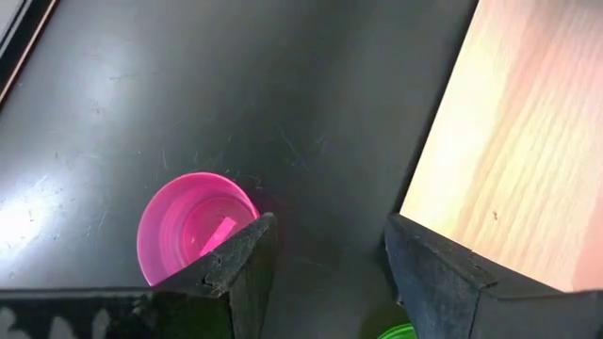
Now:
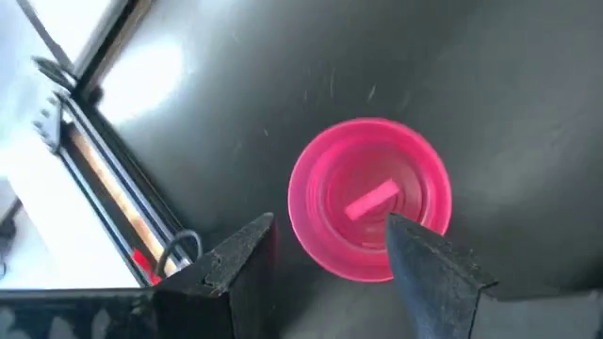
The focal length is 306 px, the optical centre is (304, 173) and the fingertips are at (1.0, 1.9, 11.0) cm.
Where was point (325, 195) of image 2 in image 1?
[180, 240]
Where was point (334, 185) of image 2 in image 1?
[187, 232]
